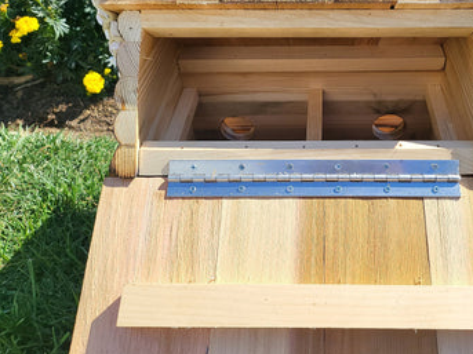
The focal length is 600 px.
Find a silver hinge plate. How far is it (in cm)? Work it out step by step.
Position in the image: (313, 179)
Edge pixels: (170, 179), (459, 177)
Apparent size = √((459 - 170)² + (179 - 177)²) = 289 px
True size ≈ 30.7 cm
Depth = focal length × true size / apparent size = 600 × 30.7 / 289 = 63.7 cm
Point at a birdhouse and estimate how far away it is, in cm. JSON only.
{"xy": [309, 185], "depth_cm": 63.3}
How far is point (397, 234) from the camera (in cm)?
60.8
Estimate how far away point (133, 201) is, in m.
0.624
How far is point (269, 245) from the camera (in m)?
0.602
